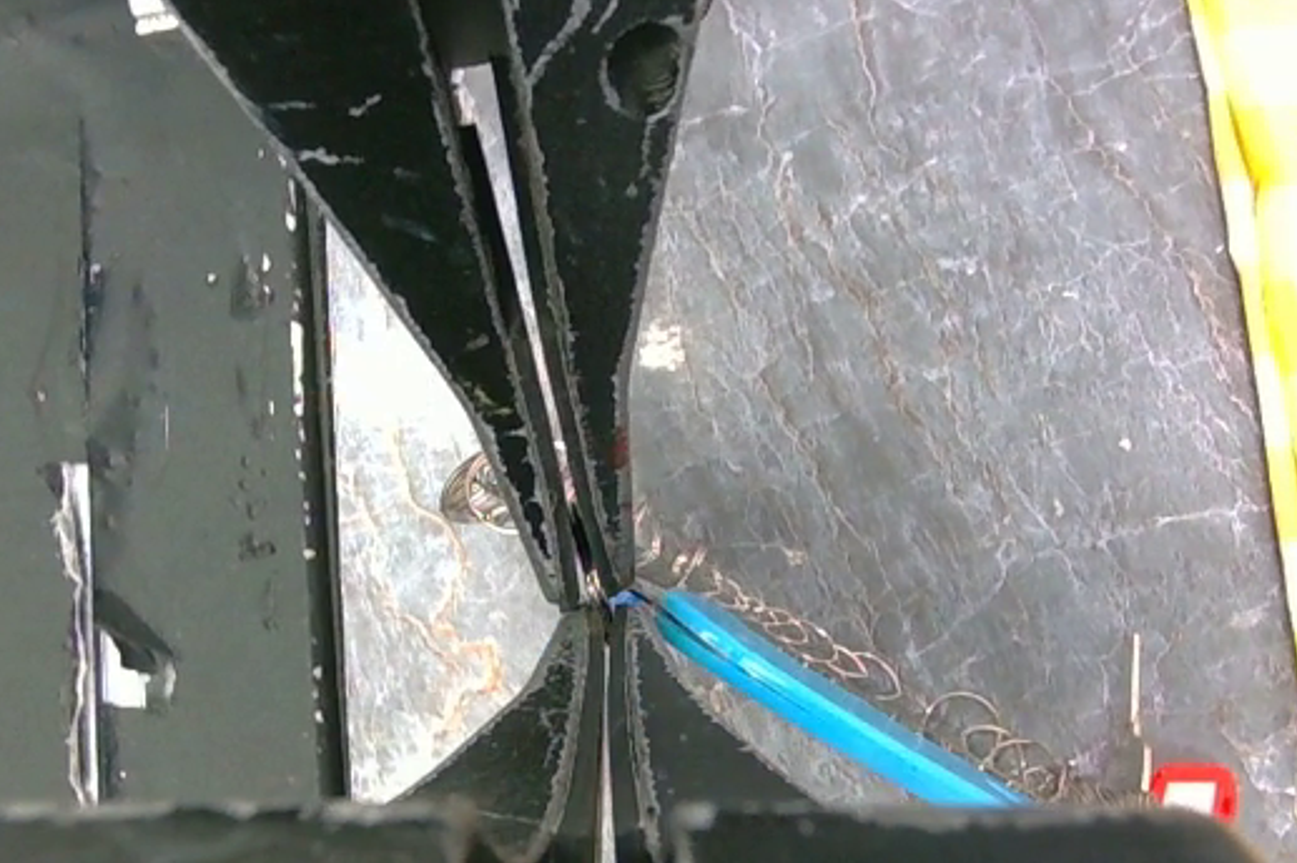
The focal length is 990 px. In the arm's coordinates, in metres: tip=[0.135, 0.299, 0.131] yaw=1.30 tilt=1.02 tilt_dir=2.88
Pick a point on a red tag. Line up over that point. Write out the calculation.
Red tag: at (1187, 786)
Going straight down, the gripper lands at: (620, 637)
Error right in the picture ≈ 0.147 m
Error up in the picture ≈ -0.039 m
Picture right, in the arm's axes = (cos(yaw), sin(yaw)) = (cos(1.30), sin(1.30)) = (0.267, 0.964)
Picture up, in the arm's axes = (-sin(yaw), cos(yaw)) = (-0.964, 0.267)
Move = error right * picture right + error up * picture up = 0.147 * (0.267, 0.964) + (-0.039) * (-0.964, 0.267) = (0.077, 0.131) m
Goal = tip + move = (0.135, 0.299) + (0.077, 0.131) = (0.212, 0.430) m
Distance to move = sqrt(0.077^2 + 0.131^2) = 0.152 m
Lined up to begin with (within 0.02 m)? 0.152 >= 0.02, so no
